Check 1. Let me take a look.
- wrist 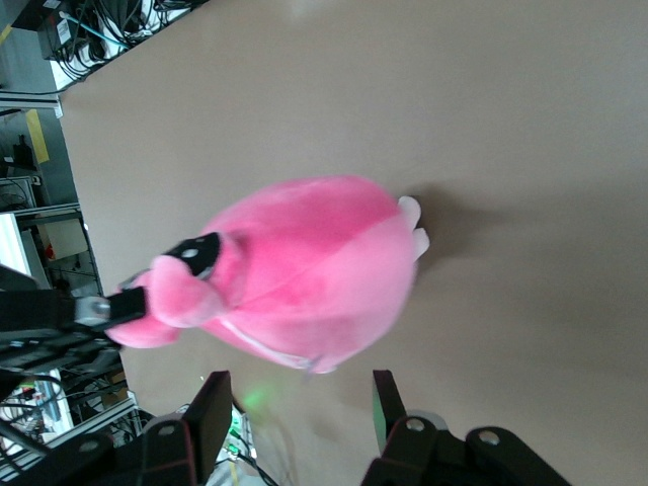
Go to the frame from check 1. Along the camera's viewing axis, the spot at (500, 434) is 0.104m out.
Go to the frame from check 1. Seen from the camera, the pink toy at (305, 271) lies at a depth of 0.300m.
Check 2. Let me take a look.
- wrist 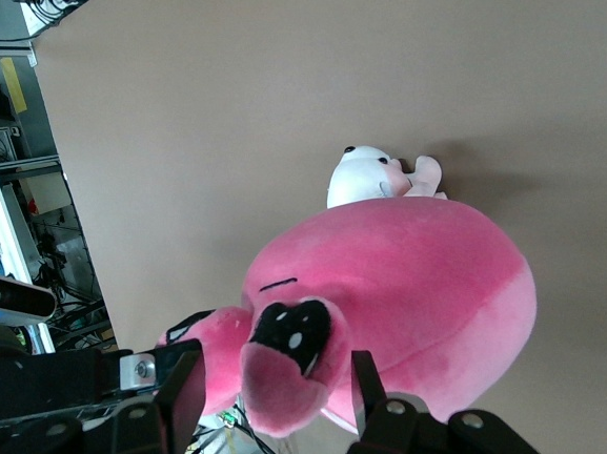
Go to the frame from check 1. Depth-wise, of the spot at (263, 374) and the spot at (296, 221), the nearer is the spot at (296, 221).
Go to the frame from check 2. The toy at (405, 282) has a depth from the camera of 0.208m.
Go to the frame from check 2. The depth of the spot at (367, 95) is 0.604m.
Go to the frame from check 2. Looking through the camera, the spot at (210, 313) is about 0.245m away.
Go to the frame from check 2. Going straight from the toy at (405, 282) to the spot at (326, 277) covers 0.041m.
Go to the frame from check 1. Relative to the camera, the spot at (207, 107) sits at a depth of 0.891m.
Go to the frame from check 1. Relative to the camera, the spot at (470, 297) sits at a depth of 0.611m.
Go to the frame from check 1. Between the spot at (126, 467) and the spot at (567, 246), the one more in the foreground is the spot at (126, 467).
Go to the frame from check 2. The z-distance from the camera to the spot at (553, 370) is 0.552m.
